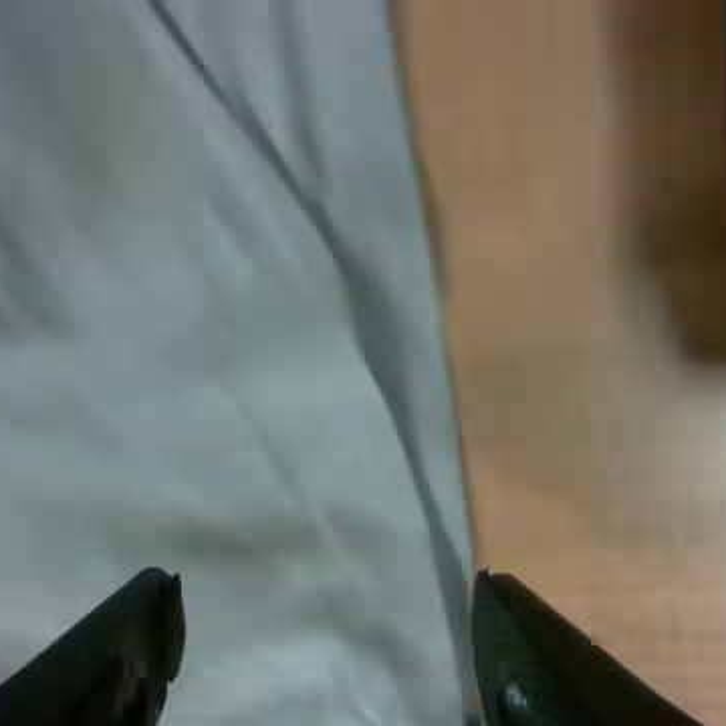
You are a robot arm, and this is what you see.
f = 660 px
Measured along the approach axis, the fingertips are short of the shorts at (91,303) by 0.068 m.
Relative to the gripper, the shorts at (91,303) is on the left.
